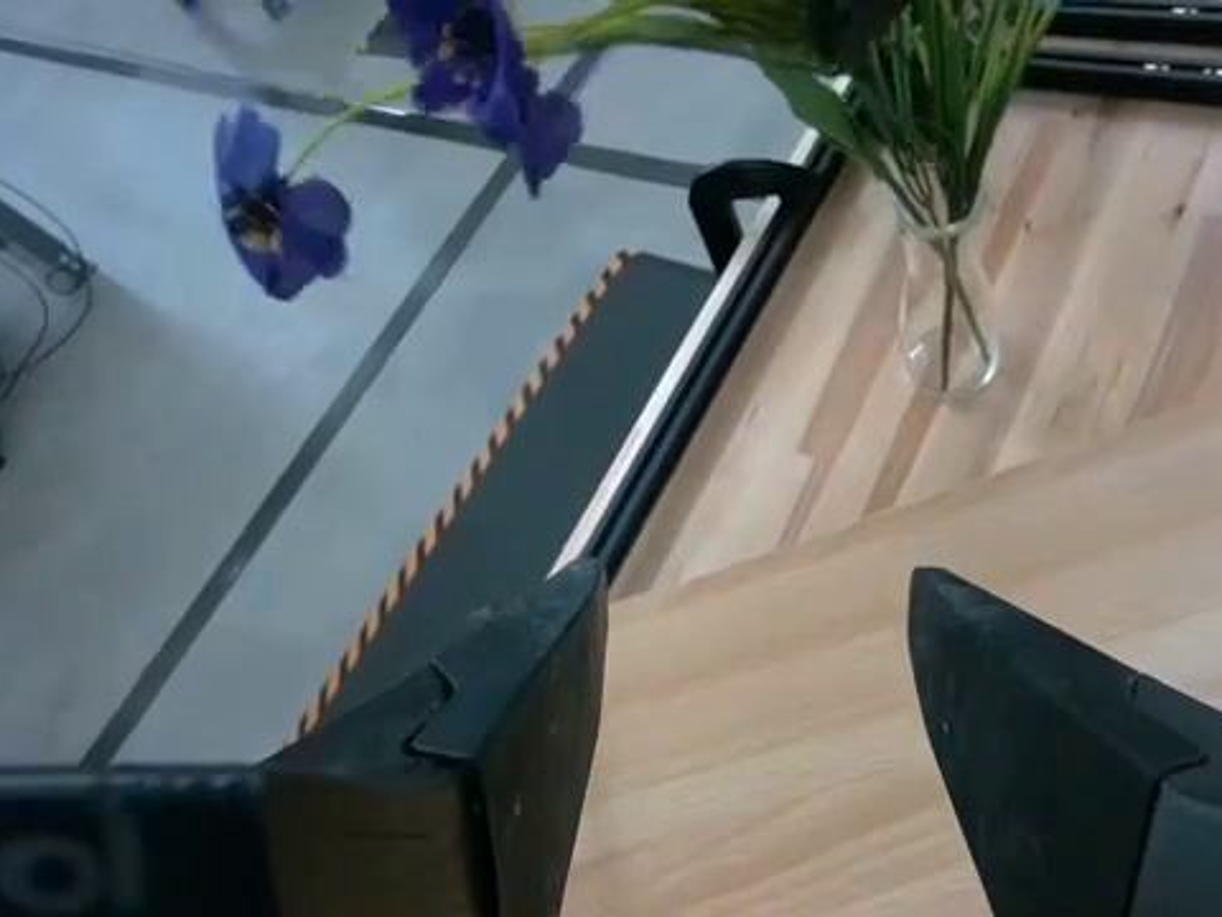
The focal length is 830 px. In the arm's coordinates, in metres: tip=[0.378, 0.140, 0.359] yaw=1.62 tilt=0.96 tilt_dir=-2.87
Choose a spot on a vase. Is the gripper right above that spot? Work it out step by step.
Vase: at (948, 309)
Spot straight below the gripper: (916, 843)
Offset right in the picture ~ 0.053 m
Offset up in the picture ~ 0.284 m
Picture right, in the arm's axes = (cos(yaw), sin(yaw)) = (cos(1.62), sin(1.62)) = (-0.049, 0.999)
Picture up, in the arm's axes = (-sin(yaw), cos(yaw)) = (-0.999, -0.049)
Move = offset right * picture right + offset up * picture up = 0.053 * (-0.049, 0.999) + 0.284 * (-0.999, -0.049) = (-0.286, 0.039) m
Goal = tip + move = (0.378, 0.140) + (-0.286, 0.039) = (0.092, 0.179) m
Distance to move = sqrt((-0.286)**2 + 0.039**2) = 0.289 m
Lined up (within 0.02 m)? 0.289 >= 0.02, so no
